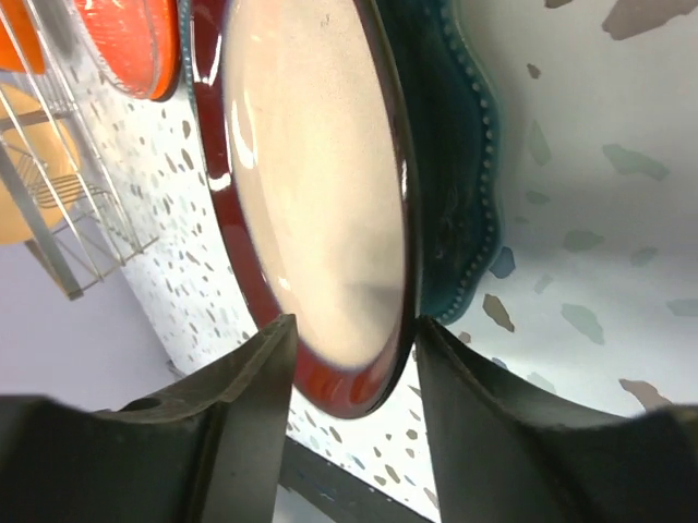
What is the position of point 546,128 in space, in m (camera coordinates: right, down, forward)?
(0.061, -0.045, 0.138)

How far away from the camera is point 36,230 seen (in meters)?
0.40

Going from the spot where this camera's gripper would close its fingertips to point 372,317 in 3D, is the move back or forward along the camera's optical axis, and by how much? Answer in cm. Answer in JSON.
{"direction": "forward", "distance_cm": 2.5}

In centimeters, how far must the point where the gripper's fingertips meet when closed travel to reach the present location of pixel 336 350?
5.8

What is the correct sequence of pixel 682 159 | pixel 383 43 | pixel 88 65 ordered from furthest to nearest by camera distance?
pixel 88 65 > pixel 682 159 > pixel 383 43

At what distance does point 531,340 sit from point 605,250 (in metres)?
0.06

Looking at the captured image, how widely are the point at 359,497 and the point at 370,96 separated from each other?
0.39 meters

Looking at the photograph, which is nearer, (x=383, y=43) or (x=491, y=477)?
(x=491, y=477)

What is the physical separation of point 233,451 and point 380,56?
8.8cm

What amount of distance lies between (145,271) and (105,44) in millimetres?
421

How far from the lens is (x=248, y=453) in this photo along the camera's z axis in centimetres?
8.5

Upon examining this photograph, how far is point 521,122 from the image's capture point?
143 millimetres

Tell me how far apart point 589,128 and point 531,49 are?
0.098 feet

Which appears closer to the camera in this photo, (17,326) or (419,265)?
(419,265)

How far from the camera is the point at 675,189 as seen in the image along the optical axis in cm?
12.0

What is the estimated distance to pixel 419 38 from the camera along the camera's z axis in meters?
0.12

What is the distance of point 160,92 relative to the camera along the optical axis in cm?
26.8

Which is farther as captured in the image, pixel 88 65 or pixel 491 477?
pixel 88 65

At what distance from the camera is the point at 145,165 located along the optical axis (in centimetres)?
43.3

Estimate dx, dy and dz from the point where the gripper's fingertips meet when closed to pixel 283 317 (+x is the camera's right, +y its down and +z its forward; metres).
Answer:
(-0.022, -0.003, -0.016)

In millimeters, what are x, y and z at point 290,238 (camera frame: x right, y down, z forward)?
(-34, -16, 221)

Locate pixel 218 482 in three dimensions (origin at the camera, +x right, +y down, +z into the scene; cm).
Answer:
(-2.2, 3.4, 6.8)

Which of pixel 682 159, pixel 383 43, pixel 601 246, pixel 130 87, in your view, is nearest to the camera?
pixel 383 43

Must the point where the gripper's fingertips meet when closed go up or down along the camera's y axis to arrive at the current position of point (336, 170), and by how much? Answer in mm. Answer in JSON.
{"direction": "up", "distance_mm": 57}

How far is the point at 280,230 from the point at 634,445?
0.674ft

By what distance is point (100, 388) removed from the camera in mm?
814

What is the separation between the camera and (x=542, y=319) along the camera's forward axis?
173 mm
